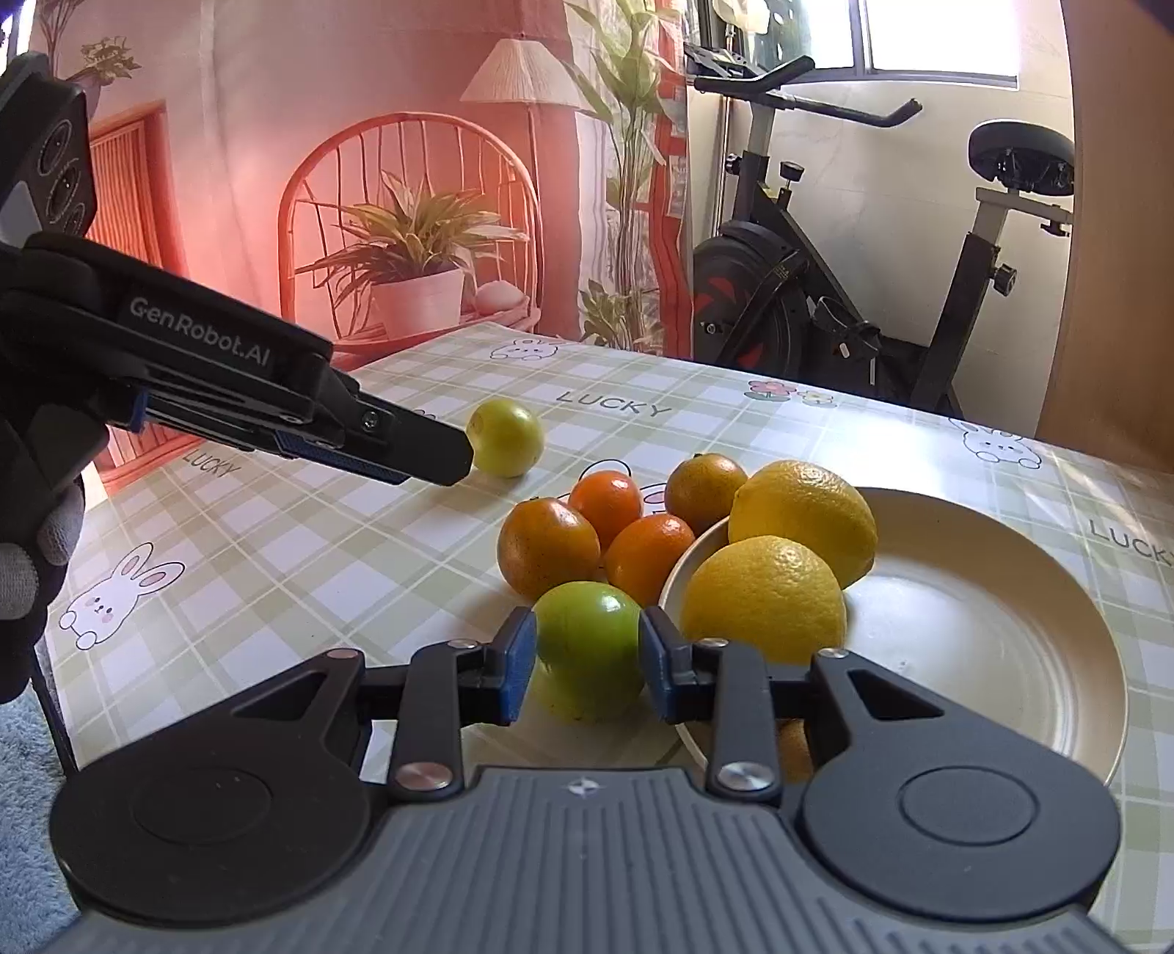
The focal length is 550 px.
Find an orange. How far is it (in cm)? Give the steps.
Pixel: (646, 551)
Edges: (617, 536), (671, 569)
Apparent span = √((671 - 617)² + (569 - 536)²) = 63 px
Real span ≈ 2.6 cm
Depth = focal length × real span / apparent span = 550 × 2.6 / 63 = 22.7 cm
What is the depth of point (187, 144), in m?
0.440
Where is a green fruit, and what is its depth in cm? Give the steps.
Pixel: (503, 432)
Edges: (469, 419), (538, 458)
Apparent span = √((538 - 469)² + (458 - 419)²) = 79 px
Real span ≈ 4.5 cm
Depth = focal length × real span / apparent span = 550 × 4.5 / 79 = 31.3 cm
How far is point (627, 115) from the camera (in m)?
0.870
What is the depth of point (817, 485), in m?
0.196
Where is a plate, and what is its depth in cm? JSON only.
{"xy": [963, 607], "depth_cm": 19.6}
